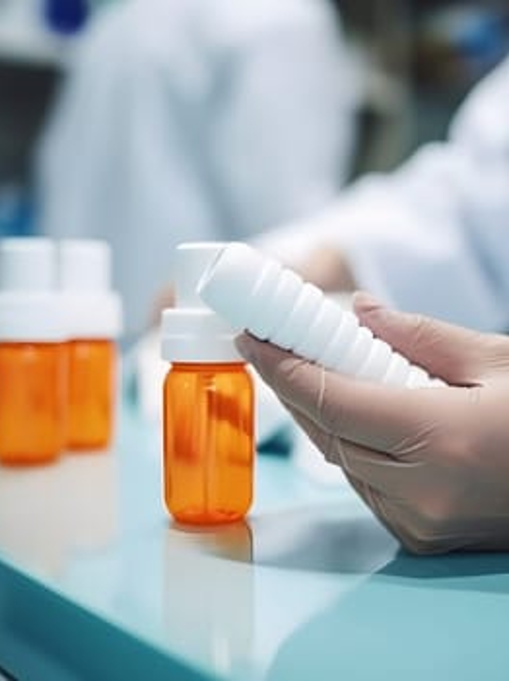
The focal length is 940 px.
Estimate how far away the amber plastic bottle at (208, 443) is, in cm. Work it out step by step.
Opposite edges: (207, 363), (209, 526)
Actual span ≈ 8.6 cm
Span in the image = sqrt((209 - 207)^2 + (526 - 363)^2) = 163 px
Depth = focal length * actual span / span in the image = 940 * 8.6 / 163 = 49.6 cm
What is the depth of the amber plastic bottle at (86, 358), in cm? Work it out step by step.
Opposite edges: (87, 240), (97, 451)
Actual span ≈ 15.7 cm
Span in the image = sqrt((97 - 87)^2 + (451 - 240)^2) = 211 px
Depth = focal length * actual span / span in the image = 940 * 15.7 / 211 = 69.9 cm
